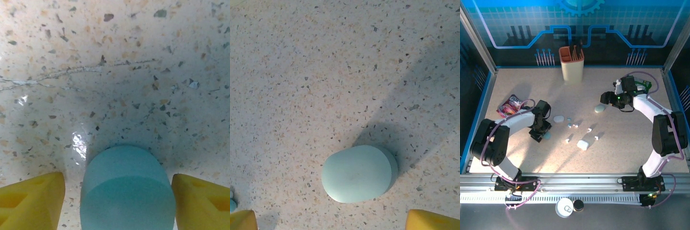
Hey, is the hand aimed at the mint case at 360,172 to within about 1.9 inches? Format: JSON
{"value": true}

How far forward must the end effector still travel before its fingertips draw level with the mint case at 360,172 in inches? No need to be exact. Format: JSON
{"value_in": 3}

